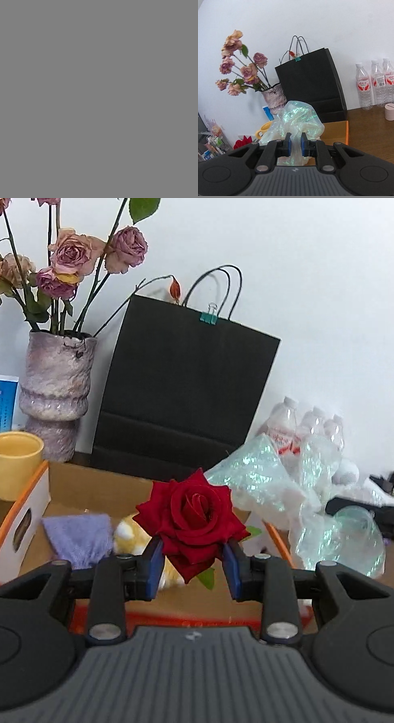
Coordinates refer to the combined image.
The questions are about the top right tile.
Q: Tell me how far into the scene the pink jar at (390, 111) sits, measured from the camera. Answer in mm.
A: Approximately 314 millimetres.
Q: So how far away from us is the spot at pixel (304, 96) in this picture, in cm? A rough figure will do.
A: Approximately 49 centimetres.
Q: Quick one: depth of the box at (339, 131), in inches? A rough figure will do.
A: Approximately 15 inches.
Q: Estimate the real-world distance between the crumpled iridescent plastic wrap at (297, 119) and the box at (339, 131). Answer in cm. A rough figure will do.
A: Approximately 29 centimetres.
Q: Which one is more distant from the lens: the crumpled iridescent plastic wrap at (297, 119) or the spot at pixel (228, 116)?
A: The spot at pixel (228, 116).
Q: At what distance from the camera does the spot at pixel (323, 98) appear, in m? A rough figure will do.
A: Approximately 0.45 metres.
